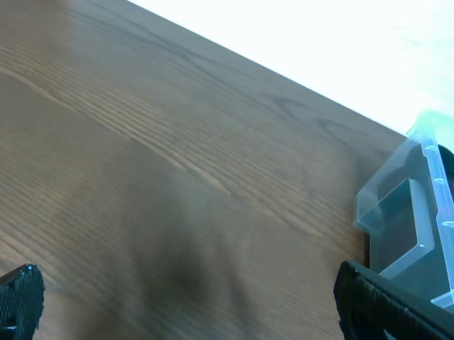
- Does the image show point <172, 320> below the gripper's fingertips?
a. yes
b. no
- a
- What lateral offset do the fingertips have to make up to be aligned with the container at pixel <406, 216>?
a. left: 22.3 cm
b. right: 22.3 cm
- b
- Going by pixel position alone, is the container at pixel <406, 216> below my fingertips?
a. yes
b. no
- b
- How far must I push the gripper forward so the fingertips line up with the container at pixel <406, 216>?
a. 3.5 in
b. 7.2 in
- b
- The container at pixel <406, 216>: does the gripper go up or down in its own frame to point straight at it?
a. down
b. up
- a
